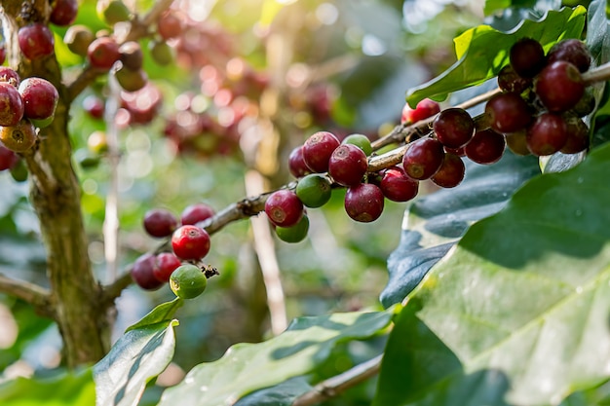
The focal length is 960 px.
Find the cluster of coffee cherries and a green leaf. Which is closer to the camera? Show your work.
Cluster of coffee cherries: at (181, 252), depth ≈ 34.1 cm
Green leaf: at (495, 51), depth ≈ 30.3 cm
Compare the depths: 30.3 < 34.1
Answer: green leaf
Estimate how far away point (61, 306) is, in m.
0.398
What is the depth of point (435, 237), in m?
0.357
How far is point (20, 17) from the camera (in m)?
0.359
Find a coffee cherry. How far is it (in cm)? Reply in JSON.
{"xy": [559, 86], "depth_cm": 27.6}
